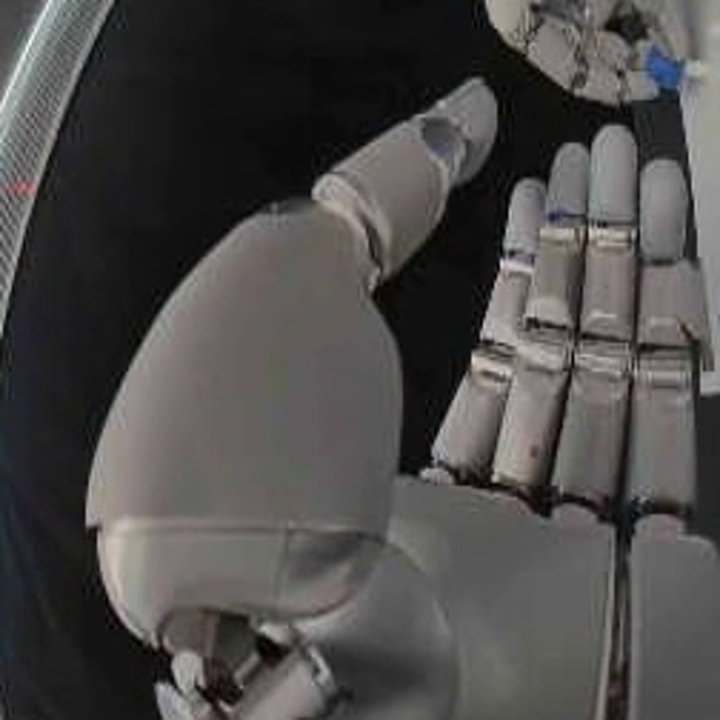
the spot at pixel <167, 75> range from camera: 95.0 centimeters
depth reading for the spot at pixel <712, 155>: 16.1 centimeters
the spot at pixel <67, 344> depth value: 97.7 centimeters
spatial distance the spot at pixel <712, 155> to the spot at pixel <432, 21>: 70.7 centimeters
